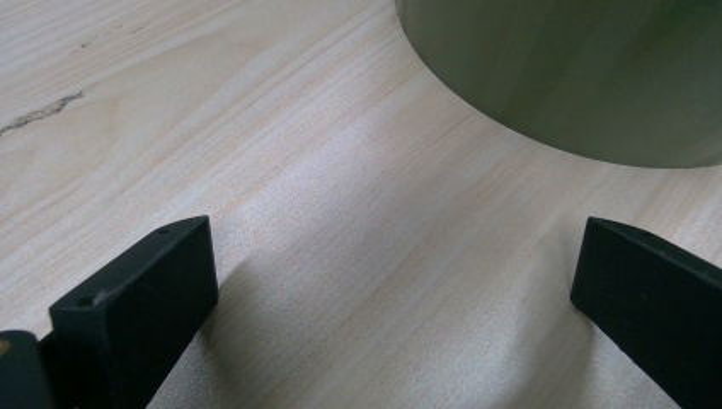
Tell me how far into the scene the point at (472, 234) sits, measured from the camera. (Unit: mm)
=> approx. 105 millimetres
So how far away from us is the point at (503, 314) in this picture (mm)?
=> approx. 95 millimetres
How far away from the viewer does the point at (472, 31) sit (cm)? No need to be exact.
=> approx. 10 centimetres
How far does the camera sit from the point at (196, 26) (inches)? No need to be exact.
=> approx. 6 inches
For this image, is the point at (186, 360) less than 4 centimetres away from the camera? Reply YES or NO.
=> NO
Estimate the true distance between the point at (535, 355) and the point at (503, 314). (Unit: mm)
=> approx. 12 millimetres
